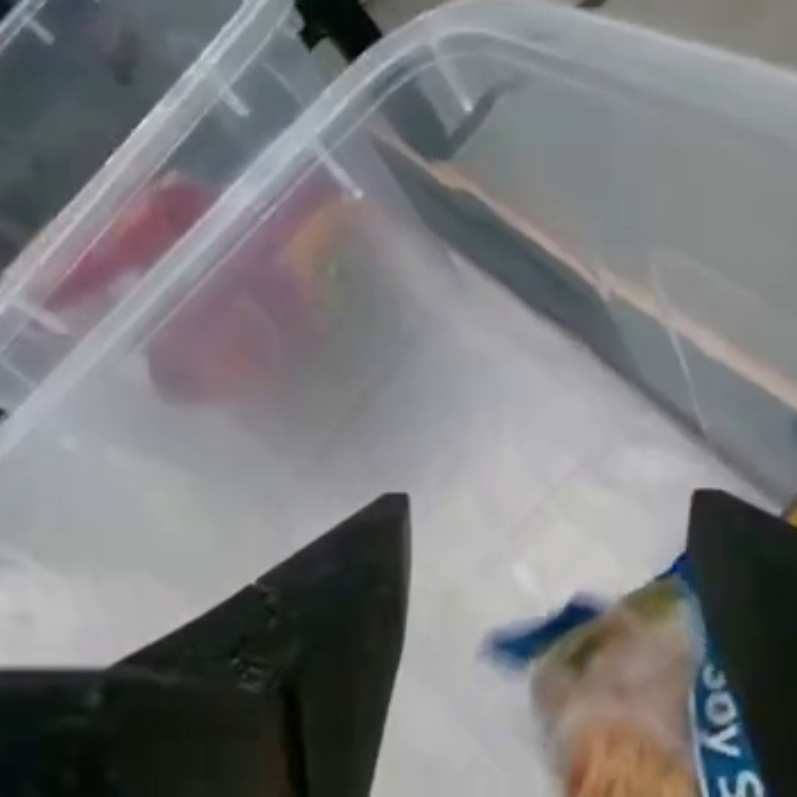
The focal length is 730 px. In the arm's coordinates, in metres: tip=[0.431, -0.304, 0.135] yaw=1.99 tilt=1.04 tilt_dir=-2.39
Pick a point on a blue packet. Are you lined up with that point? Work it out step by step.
Blue packet: pixel (658, 676)
Going straight down, the gripper lands at: (750, 700)
Gap right in the picture ≈ -0.017 m
Gap up in the picture ≈ 0.001 m
Picture right, in the arm's axes = (cos(yaw), sin(yaw)) = (cos(1.99), sin(1.99)) = (-0.407, 0.913)
Picture up, in the arm's axes = (-sin(yaw), cos(yaw)) = (-0.913, -0.407)
Move = gap right · picture right + gap up · picture up = -0.017 · (-0.407, 0.913) + 0.001 · (-0.913, -0.407) = (0.006, -0.016) m
New position = tip + move = (0.431, -0.304) + (0.006, -0.016) = (0.437, -0.320) m
Length of the move = √(0.006² + (-0.016)²) = 0.017 m
Lined up (within 0.02 m)? 0.017 < 0.02, so yes
